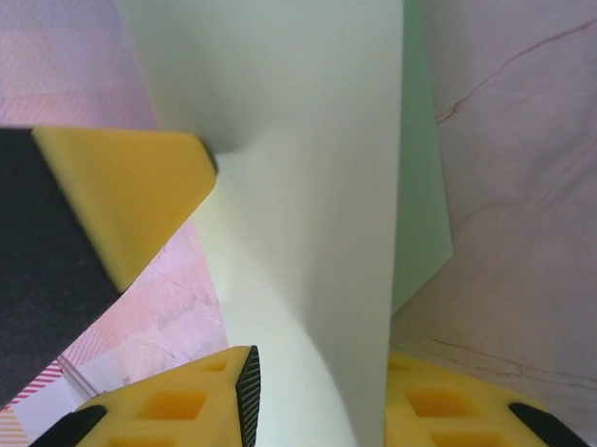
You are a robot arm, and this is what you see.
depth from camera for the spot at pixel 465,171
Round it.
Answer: 7 centimetres from the camera.
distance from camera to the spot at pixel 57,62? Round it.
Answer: Estimated at 18 centimetres.
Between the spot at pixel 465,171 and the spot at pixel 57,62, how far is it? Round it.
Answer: Close to 19 centimetres.
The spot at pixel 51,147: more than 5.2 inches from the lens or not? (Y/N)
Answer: N.
